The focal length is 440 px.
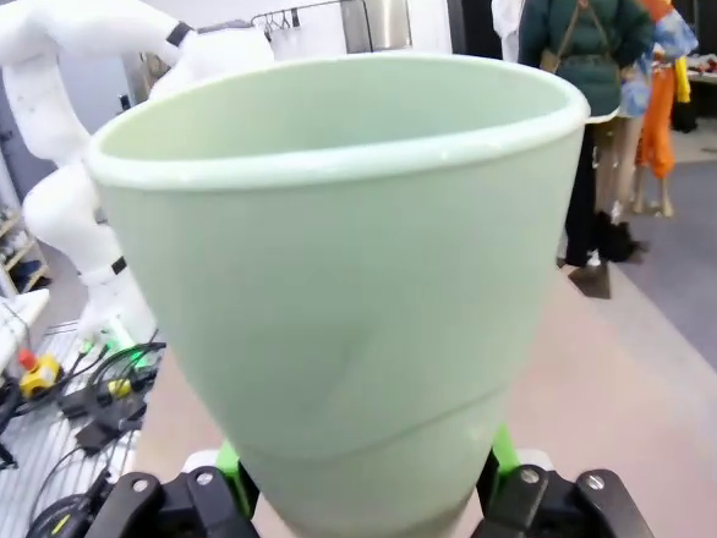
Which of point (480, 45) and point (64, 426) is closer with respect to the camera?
point (64, 426)

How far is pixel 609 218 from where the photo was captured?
2059 mm

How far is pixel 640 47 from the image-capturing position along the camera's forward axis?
143.6 centimetres

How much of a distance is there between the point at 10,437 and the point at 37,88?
65.5 cm

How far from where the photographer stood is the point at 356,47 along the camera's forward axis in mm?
3593

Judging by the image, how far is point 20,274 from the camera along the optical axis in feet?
9.15

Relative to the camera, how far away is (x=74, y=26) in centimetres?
44.0

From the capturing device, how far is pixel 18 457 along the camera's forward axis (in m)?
0.60

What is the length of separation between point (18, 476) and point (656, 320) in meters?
2.20

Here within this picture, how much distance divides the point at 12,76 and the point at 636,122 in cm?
226.5

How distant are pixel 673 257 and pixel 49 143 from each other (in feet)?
8.62

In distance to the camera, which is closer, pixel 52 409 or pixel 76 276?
pixel 52 409

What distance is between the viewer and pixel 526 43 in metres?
1.55

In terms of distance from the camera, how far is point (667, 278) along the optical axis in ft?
6.08

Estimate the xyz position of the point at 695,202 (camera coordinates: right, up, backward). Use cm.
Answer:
(234.1, 48.6, -245.0)

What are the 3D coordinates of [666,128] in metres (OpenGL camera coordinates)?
(1.790, 0.835, -2.075)

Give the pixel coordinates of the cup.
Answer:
[349, 278]

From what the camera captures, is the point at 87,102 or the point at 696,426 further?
the point at 87,102
